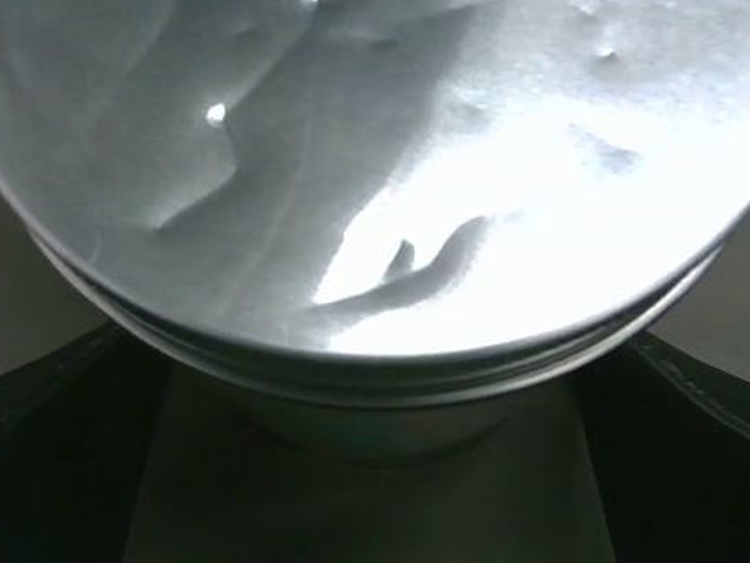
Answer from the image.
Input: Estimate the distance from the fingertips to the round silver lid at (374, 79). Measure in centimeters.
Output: 8.7
